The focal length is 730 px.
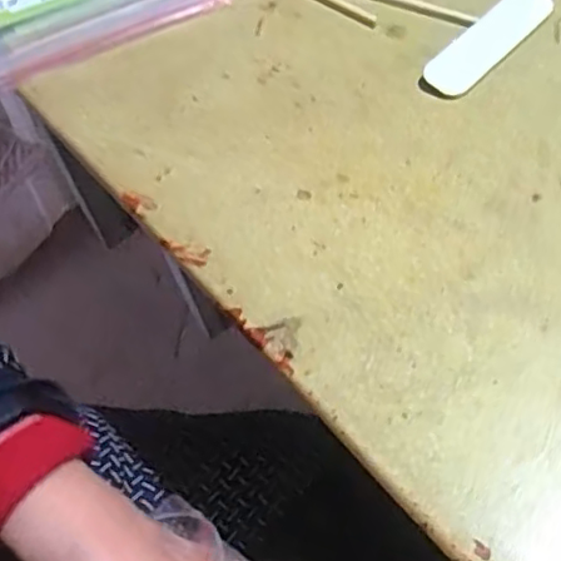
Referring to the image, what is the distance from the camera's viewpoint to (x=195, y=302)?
1.144 m

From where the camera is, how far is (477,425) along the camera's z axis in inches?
11.08

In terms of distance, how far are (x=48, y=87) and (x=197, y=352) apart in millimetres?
742

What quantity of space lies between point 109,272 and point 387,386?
1020 mm

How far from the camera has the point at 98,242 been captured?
1.270 metres

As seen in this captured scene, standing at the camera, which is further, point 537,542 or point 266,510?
point 266,510

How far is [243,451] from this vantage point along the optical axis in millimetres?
508

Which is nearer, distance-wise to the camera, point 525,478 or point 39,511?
point 525,478

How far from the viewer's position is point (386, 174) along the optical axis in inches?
14.28

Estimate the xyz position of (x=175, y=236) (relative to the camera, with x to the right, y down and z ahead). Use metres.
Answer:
(-0.048, -0.021, 0.357)

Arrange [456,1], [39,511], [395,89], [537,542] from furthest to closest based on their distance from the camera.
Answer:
[456,1]
[395,89]
[39,511]
[537,542]

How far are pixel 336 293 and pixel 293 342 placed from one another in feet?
0.101

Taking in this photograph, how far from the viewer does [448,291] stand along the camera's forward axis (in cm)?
31.8

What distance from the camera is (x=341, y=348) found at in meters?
0.311

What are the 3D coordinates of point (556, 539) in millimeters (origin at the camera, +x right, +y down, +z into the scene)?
(100, 93, 252)

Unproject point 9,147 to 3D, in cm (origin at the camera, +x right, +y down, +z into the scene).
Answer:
(-50.4, -25.2, 145.7)

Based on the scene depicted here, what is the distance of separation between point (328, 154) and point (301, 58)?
8.1cm

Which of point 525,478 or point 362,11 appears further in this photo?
point 362,11

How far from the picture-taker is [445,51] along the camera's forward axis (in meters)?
0.405

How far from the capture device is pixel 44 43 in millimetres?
446

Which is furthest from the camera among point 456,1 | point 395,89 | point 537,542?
point 456,1

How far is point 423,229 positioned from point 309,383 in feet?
0.310

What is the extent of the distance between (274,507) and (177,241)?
214 millimetres
